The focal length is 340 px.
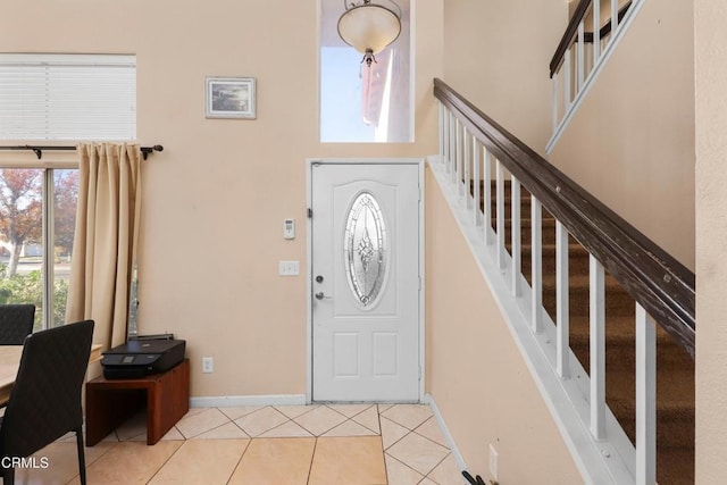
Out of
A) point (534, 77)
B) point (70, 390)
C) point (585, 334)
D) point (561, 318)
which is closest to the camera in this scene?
point (561, 318)

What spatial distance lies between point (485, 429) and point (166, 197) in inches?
110

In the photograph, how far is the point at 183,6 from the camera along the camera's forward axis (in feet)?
9.02

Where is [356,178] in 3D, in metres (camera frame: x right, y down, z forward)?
(-0.06, -0.53, 2.79)

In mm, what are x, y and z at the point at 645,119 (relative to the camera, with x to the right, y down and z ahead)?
(1851, -805, 2217)

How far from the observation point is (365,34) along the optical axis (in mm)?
2141

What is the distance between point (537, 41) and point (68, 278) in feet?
16.3

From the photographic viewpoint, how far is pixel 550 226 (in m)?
2.36

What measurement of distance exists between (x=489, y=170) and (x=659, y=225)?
1376mm

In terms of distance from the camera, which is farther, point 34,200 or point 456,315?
point 34,200

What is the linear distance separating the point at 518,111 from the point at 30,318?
14.6ft

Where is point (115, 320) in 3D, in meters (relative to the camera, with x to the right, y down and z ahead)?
(-1.88, 0.60, 2.57)

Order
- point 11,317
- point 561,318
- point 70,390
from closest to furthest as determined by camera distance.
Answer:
point 561,318 < point 70,390 < point 11,317

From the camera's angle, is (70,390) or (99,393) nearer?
(70,390)

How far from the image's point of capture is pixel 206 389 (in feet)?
9.04

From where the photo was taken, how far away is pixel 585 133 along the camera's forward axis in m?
2.68

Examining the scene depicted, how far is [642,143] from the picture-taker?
2.25m

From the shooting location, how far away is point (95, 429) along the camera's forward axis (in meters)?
2.29

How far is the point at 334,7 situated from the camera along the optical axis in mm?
3564

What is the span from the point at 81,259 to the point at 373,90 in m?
3.03

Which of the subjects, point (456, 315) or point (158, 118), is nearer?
point (456, 315)

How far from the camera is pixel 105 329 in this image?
2.56 meters

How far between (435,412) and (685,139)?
2441mm
